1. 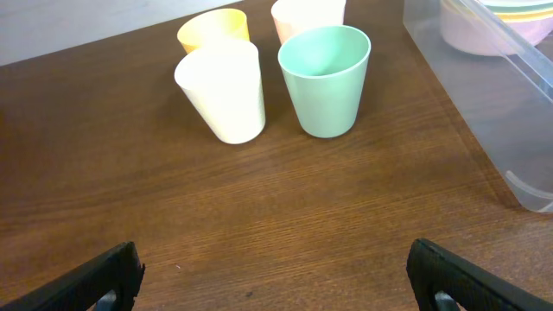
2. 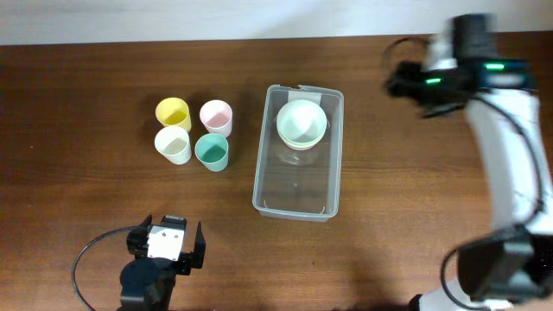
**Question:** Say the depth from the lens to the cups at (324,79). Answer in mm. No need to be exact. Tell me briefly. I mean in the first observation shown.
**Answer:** I'd estimate 212 mm.

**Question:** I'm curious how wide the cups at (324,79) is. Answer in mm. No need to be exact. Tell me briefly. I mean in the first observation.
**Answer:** The cups at (324,79): about 66 mm.

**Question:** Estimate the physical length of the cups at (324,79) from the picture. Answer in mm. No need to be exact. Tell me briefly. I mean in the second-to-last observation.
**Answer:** 98 mm, roughly.

